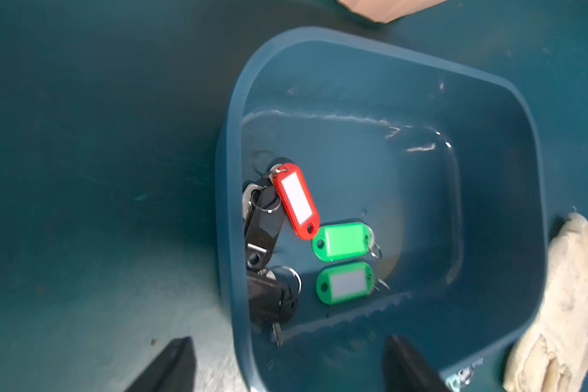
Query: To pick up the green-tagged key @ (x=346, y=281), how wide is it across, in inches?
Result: ~0.9 in
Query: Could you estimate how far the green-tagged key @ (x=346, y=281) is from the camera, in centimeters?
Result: ~19.4 cm
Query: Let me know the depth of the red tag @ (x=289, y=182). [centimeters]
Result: ~17.1 cm
